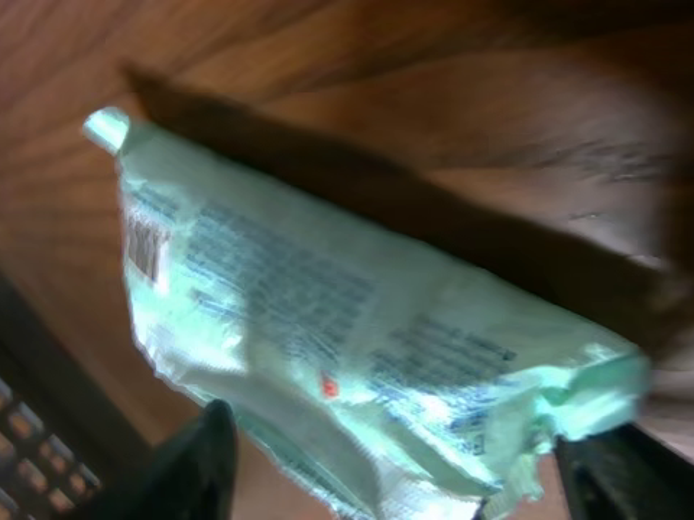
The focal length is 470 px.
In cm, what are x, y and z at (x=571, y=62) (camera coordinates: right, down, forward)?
(2.9, -2.6, 5.8)

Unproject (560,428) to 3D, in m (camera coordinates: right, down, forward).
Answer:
(0.034, 0.027, 0.073)

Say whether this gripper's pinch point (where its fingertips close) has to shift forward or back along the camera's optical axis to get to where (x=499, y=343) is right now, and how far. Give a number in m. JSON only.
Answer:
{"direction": "back", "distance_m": 0.024}

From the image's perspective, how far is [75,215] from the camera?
20.4 centimetres

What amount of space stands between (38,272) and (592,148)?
32.9 cm

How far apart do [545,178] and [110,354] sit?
31.7 centimetres

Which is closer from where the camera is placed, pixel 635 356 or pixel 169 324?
pixel 635 356

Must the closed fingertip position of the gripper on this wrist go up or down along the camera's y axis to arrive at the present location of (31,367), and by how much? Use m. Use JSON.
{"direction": "down", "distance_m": 0.052}

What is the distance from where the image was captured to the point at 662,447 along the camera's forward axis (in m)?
0.065

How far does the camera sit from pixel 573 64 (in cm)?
5.8

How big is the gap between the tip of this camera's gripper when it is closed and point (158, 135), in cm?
8.0

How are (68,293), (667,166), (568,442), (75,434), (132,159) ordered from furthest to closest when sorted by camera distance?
(75,434) > (68,293) > (132,159) > (568,442) > (667,166)

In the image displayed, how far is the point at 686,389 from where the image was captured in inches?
2.94

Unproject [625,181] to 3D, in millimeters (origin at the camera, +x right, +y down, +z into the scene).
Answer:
(39, -11, 63)

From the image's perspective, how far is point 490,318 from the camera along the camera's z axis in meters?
0.073

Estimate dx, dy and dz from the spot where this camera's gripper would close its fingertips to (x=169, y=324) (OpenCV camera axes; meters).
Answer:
(-0.045, -0.020, 0.010)

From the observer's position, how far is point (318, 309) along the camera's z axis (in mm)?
84

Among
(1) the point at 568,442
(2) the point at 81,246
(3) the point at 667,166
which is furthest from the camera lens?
(2) the point at 81,246

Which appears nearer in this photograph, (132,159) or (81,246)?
(132,159)

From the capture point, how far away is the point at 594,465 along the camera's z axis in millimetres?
73

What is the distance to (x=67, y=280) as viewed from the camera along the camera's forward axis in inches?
10.77

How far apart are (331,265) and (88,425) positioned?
42.4cm

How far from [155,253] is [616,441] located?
9.2 centimetres

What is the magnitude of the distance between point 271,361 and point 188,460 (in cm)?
2.3

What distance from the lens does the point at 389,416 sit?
0.259 ft

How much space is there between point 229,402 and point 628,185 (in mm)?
84

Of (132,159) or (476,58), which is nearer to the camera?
(476,58)
